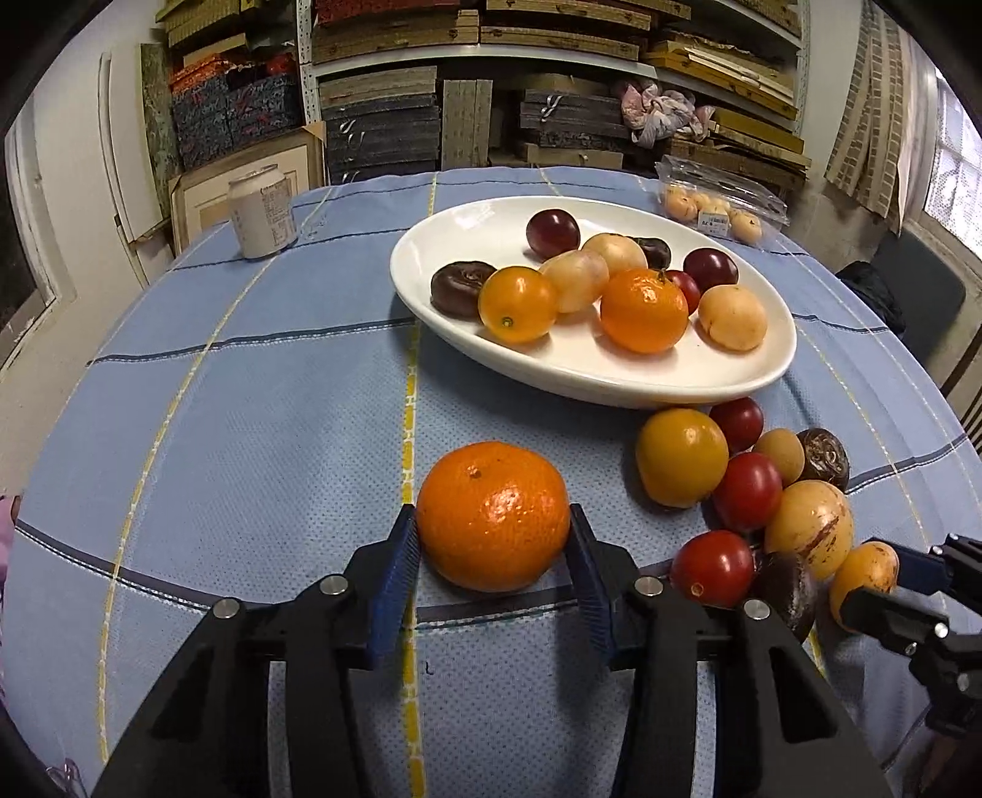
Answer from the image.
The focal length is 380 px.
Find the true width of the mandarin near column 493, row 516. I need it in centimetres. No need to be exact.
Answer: It measures about 5 centimetres.
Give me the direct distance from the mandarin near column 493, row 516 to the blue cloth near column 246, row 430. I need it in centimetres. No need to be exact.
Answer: About 14 centimetres.
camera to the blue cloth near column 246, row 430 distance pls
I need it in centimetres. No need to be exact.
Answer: I'd say 16 centimetres.
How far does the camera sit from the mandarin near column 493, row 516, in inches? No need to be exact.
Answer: Roughly 4 inches from the viewpoint.
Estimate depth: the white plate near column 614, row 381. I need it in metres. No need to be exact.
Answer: About 0.13 metres from the camera.
